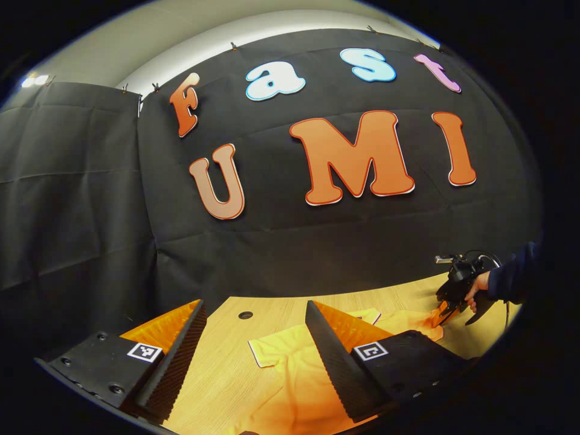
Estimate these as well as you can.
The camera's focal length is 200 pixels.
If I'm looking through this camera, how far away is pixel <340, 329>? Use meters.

The z-distance from the camera to pixel <340, 329> is 0.10 m.

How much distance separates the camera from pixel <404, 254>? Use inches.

The depth of pixel <404, 254> is 23 in.

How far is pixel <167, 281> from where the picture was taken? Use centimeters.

From the viewpoint of this photo, pixel <167, 281> is 77 cm away.

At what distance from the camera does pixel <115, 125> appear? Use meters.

In this image, the depth of pixel <115, 125> is roughly 0.59 m.

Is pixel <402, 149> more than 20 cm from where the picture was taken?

yes

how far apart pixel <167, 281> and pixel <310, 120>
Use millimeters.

From pixel <167, 281> to pixel <310, 120> it is 1007 mm.

